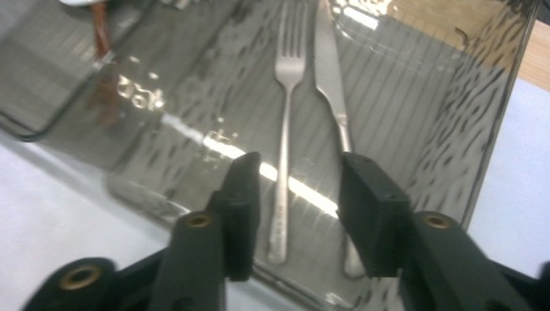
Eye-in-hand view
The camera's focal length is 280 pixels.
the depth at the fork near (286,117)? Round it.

22 cm.

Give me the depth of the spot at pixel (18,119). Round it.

21 cm.

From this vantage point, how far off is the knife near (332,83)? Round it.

23 cm.

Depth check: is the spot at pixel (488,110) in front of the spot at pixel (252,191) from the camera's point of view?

No.

